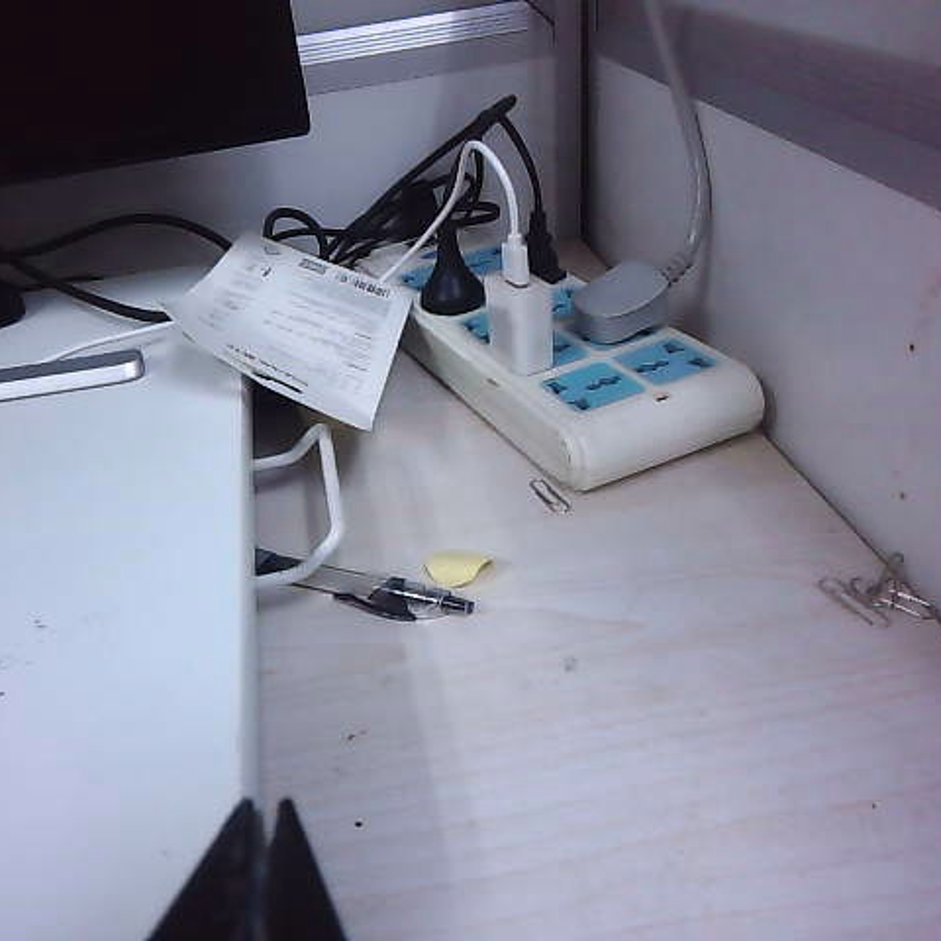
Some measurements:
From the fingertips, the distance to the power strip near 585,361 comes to 36.3 centimeters.
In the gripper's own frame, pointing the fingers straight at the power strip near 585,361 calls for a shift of 11.4 centimeters to the right and 9.8 centimeters down.
